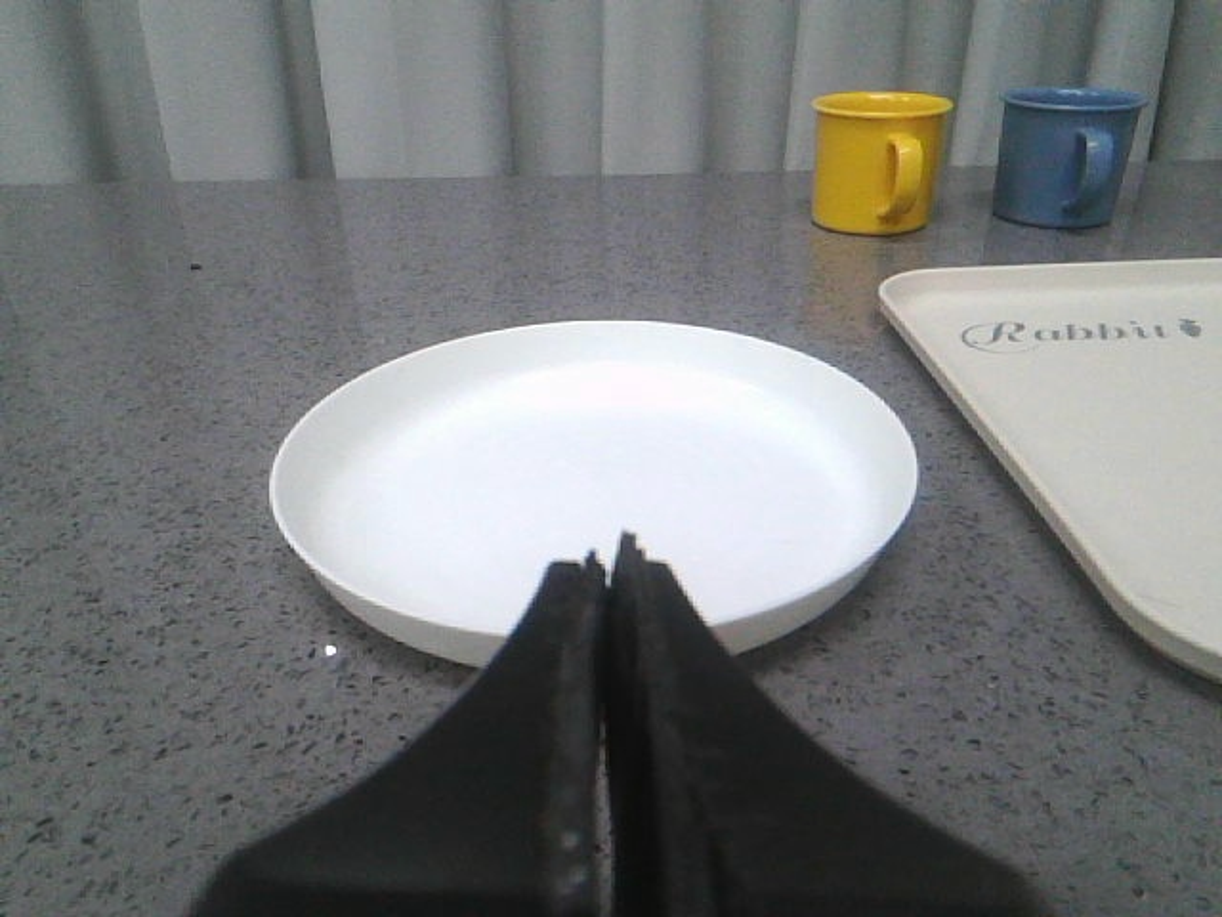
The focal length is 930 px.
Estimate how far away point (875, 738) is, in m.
0.199
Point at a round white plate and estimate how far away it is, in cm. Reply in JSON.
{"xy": [482, 459], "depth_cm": 31.1}
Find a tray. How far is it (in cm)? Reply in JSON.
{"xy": [1083, 367], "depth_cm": 35.7}
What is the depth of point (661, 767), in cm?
7.7
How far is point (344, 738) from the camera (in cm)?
20.3
